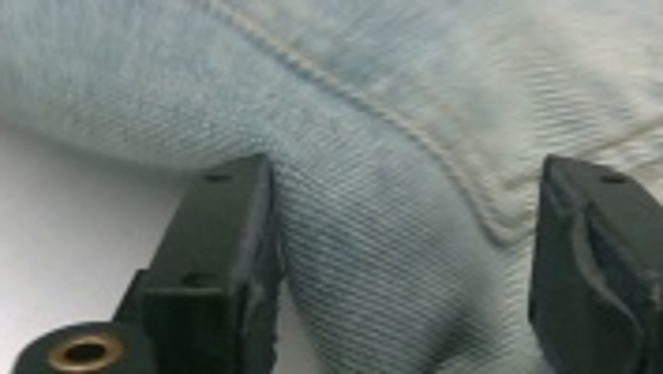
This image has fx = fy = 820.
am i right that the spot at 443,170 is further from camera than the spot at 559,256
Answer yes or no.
yes

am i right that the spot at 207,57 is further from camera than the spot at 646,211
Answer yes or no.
yes

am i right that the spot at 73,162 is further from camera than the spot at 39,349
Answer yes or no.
yes

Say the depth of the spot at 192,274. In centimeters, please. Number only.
8.3

